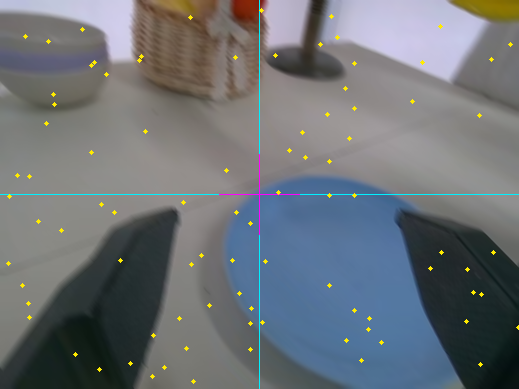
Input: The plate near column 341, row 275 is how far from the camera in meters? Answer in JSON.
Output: {"answer_m": 0.244}
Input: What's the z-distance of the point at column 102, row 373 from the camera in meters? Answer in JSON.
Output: {"answer_m": 0.060}
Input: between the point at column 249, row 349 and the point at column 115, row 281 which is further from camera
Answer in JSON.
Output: {"answer": "point at column 249, row 349"}
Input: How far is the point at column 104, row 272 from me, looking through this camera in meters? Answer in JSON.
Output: {"answer_m": 0.064}
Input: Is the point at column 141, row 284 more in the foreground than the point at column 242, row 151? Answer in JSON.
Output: {"answer": true}
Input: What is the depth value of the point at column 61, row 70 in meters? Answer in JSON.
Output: {"answer_m": 0.349}
